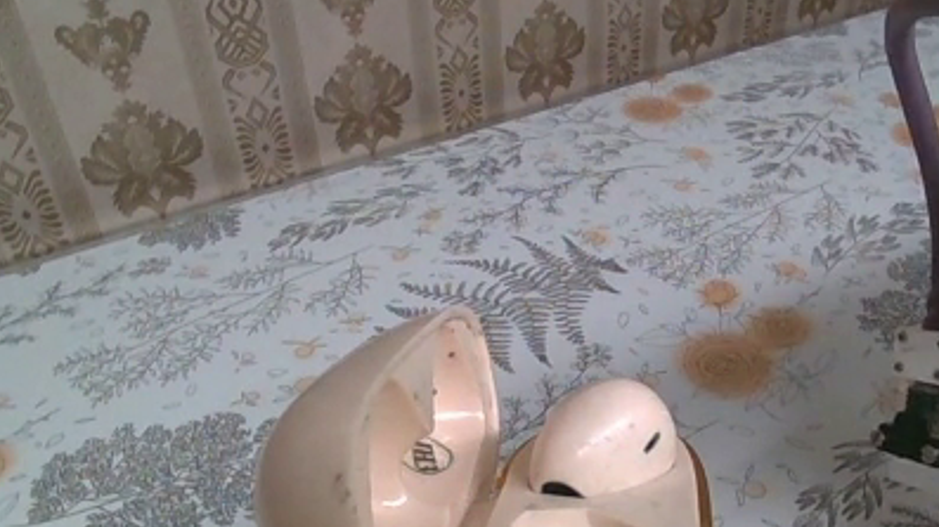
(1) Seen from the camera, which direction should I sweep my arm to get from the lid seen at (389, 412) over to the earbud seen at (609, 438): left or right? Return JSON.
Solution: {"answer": "right"}
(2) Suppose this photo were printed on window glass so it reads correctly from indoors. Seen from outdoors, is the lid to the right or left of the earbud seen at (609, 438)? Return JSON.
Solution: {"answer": "right"}
